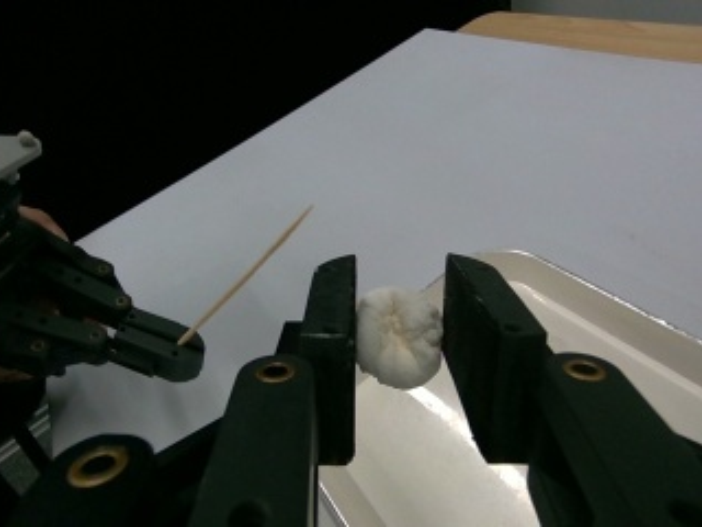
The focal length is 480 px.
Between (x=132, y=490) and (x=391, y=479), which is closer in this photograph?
(x=132, y=490)

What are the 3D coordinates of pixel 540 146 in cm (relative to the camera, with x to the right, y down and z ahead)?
(13.6, -8.4, 33.8)

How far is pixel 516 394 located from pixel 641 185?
0.854ft

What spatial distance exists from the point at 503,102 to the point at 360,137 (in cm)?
12.8

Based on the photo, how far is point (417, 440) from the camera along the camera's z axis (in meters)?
0.21

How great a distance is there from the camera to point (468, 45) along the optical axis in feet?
1.68

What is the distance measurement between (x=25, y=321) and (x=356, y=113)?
354 millimetres

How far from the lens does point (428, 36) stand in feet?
1.89

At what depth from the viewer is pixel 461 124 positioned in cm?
39.6

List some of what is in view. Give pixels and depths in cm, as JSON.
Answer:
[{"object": "tray", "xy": [663, 330], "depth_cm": 19.1}]

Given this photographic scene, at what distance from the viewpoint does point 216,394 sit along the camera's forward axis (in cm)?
27.4

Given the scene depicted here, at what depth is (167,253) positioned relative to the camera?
40.4cm

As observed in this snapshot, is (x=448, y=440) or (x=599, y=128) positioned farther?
(x=599, y=128)

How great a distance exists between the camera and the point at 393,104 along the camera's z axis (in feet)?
1.53

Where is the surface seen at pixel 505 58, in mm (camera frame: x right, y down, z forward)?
(151, -200, 458)

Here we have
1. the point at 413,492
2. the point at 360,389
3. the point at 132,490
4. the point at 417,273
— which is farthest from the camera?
the point at 417,273

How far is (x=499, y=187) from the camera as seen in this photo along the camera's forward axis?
0.32 m

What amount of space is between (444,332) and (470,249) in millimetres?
200
